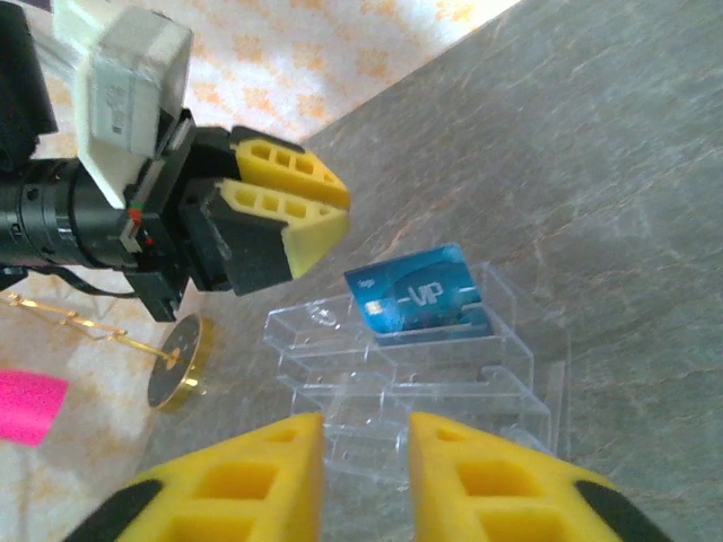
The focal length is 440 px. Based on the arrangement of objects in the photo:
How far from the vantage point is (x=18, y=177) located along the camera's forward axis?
0.210 meters

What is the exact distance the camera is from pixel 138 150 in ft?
0.580

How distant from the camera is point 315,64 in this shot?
63.8 cm

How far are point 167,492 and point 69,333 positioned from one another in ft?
2.538

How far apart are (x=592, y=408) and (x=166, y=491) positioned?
0.247 meters

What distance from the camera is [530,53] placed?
43.2 centimetres

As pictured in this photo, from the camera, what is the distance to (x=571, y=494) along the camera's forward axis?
0.060 metres

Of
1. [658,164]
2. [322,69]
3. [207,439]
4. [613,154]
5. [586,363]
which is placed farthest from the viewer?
[322,69]

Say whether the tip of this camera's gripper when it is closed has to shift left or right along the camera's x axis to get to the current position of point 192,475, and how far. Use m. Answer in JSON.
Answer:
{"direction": "left", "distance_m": 0.026}

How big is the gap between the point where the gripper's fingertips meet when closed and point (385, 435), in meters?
0.267

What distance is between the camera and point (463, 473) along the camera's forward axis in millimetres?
70

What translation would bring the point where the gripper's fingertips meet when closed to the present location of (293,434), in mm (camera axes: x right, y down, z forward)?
(-14, -5, -13)

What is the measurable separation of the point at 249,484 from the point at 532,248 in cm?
29.4

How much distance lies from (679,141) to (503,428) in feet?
0.708

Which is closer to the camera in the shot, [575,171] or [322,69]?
[575,171]

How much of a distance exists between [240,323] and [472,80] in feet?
1.404

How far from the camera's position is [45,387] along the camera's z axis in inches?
21.07

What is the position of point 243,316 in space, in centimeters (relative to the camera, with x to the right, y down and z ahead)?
(-17.2, 6.9, 61.9)

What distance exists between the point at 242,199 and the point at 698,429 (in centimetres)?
24.3

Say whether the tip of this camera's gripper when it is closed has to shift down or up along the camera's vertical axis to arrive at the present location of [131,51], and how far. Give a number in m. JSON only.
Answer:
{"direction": "up", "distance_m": 0.112}

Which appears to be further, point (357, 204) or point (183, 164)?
point (357, 204)

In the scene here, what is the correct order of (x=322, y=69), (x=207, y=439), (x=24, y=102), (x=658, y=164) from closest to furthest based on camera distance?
(x=24, y=102), (x=658, y=164), (x=207, y=439), (x=322, y=69)

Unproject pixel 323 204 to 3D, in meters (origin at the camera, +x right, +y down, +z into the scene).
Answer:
(-0.021, -0.031, 0.218)

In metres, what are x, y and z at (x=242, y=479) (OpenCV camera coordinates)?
(-0.020, 0.035, 0.072)

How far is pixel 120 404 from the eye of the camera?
0.725 metres

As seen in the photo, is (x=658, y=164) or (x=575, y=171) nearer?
(x=658, y=164)

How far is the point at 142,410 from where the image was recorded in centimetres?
74.7
